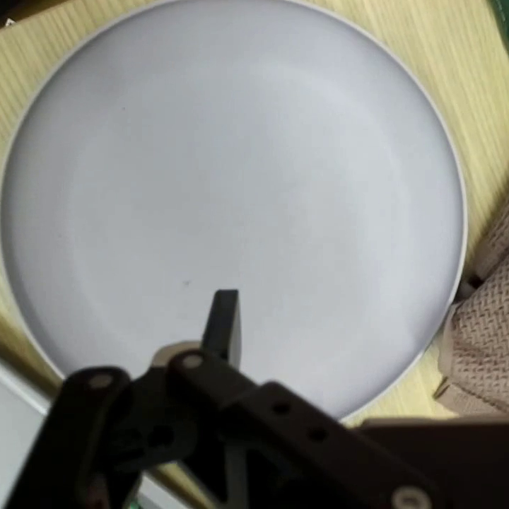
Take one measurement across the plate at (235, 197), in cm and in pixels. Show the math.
True span ≈ 26.1 cm
Opposite edges: (5, 161), (467, 232)
Span in pixels = √((467 - 5)² + (232 - 161)²) = 467 px
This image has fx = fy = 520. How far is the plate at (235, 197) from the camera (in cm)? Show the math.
Distance from the camera = focal length · true span / span in pixels = 520 · 26.1 / 467 = 29.1 cm
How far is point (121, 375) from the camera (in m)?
0.108
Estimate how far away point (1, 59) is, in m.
0.274
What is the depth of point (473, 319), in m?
0.302
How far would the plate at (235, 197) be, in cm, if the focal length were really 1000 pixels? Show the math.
Distance from the camera = focal length · true span / span in pixels = 1000 · 26.1 / 467 = 55.9 cm
